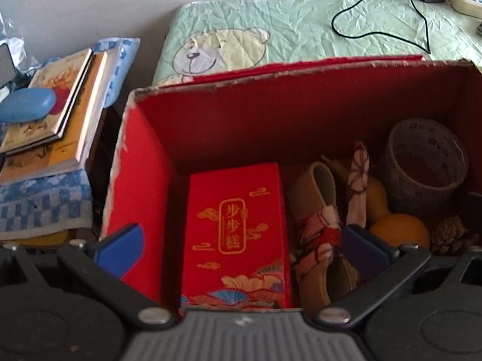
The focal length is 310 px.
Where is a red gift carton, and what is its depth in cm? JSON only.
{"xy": [235, 247], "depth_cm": 22.8}
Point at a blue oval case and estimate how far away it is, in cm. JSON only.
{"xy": [24, 105], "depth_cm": 38.5}
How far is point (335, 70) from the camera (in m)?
0.213
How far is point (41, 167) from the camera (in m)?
0.368
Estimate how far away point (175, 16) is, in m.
0.550
